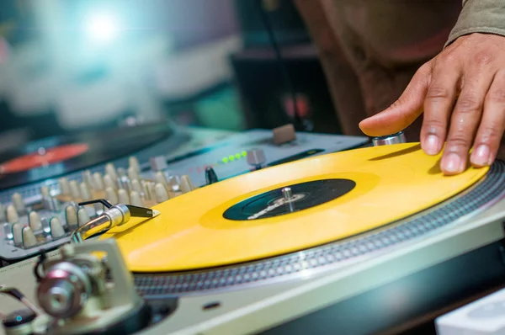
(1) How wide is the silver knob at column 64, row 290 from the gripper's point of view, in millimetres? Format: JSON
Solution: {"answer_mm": 32}
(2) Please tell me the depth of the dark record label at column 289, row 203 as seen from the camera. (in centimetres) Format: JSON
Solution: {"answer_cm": 81.4}
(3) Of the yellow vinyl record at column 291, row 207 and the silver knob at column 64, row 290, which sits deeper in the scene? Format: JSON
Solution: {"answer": "yellow vinyl record"}
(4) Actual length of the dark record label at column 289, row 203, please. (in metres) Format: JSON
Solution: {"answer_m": 0.100}
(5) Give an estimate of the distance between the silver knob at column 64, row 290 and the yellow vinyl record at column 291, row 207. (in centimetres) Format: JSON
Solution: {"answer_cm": 21.2}
